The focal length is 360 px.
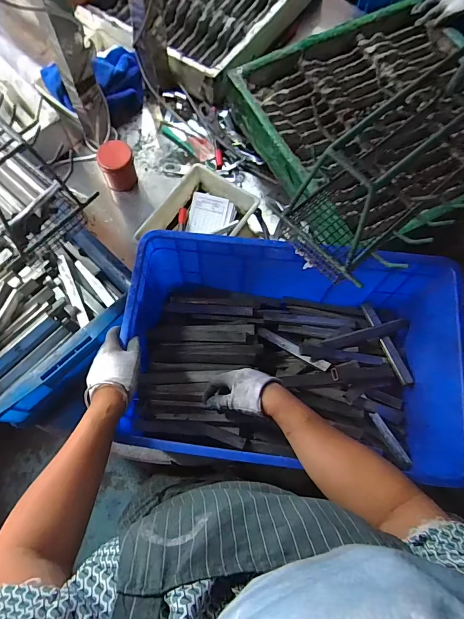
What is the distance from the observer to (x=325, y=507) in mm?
310

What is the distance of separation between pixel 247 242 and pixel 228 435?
317mm

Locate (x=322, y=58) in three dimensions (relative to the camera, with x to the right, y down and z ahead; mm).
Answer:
(206, -576, 947)

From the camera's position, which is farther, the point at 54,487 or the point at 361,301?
the point at 361,301

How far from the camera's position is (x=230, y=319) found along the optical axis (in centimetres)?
70.9

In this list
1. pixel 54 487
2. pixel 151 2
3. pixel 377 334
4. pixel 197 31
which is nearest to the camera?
pixel 54 487

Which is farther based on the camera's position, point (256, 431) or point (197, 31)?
point (197, 31)

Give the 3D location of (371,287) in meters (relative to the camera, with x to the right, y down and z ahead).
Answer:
(0.256, -0.033, 0.696)

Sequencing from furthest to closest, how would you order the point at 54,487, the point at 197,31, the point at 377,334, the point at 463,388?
the point at 197,31, the point at 377,334, the point at 463,388, the point at 54,487

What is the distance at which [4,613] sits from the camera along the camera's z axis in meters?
0.21

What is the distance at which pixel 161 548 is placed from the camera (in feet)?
0.83

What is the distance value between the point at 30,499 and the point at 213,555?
228 millimetres

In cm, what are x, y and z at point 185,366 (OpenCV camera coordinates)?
(-8.7, 10.8, 64.6)

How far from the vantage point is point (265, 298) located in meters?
0.76

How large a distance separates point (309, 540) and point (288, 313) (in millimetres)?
509

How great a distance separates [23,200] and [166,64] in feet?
2.05

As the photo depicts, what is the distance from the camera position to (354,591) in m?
0.07

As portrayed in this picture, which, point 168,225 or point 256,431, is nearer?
point 256,431

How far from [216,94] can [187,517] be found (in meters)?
0.95

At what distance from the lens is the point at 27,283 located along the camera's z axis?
668mm

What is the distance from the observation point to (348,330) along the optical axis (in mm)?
682

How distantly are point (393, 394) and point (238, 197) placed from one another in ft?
1.73

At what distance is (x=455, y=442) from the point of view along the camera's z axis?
522 mm
